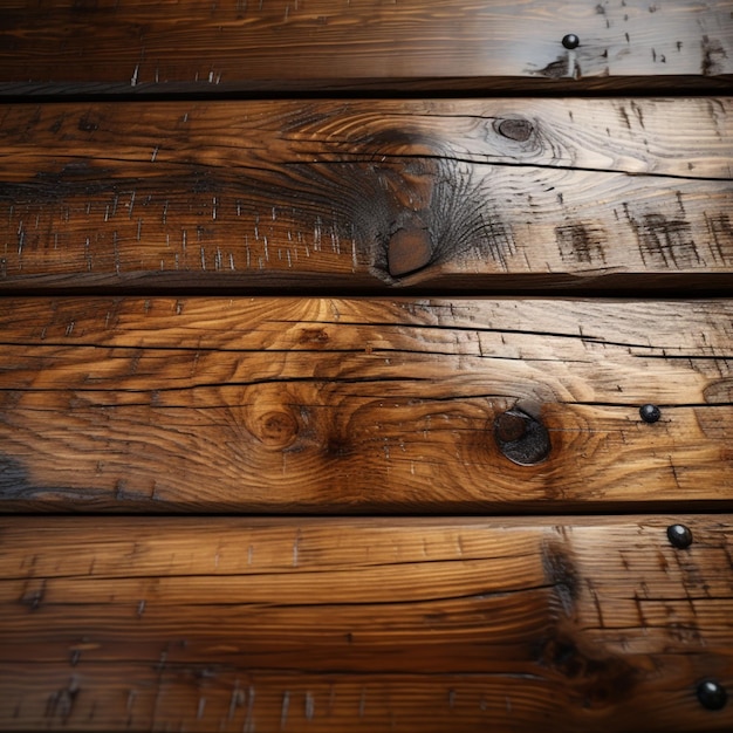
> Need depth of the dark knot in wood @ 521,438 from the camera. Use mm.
Depth: 699mm.
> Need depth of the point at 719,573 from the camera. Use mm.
Depth: 663mm.
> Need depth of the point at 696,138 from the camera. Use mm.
Depth: 789mm.
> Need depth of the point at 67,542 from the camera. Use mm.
Depth: 673mm.
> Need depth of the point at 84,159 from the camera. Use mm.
Depth: 784mm.
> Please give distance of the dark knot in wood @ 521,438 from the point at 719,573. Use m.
Roughly 0.147m in a straight line.
